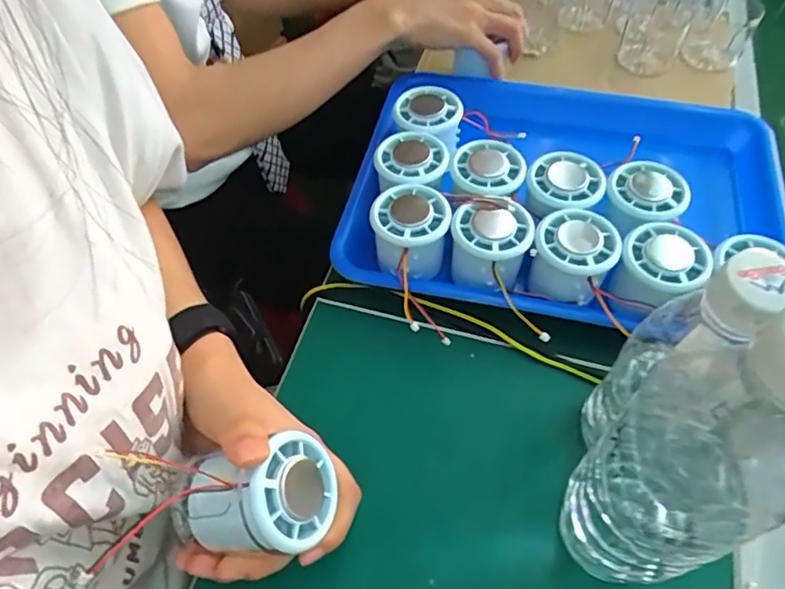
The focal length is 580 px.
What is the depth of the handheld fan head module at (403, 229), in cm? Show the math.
Opposite edges: (410, 183), (410, 277)
Actual size ≈ 6.8 cm
Size in pixels = 277 − 183 = 94 px
Depth = focal length × actual size ÷ size in pixels = 580 × 6.8 ÷ 94 = 42.0 cm
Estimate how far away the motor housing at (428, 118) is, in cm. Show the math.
Opposite edges: (393, 105), (459, 138)
Actual size ≈ 6.1 cm
Size in pixels = √((459 − 393)² + (138 − 105)²) = 74 px
Depth = focal length × actual size ÷ size in pixels = 580 × 6.1 ÷ 74 = 47.8 cm
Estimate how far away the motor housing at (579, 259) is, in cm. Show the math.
Opposite edges: (577, 208), (578, 304)
Actual size ≈ 6.8 cm
Size in pixels = √((578 − 577)² + (304 − 208)²) = 96 px
Depth = focal length × actual size ÷ size in pixels = 580 × 6.8 ÷ 96 = 41.1 cm
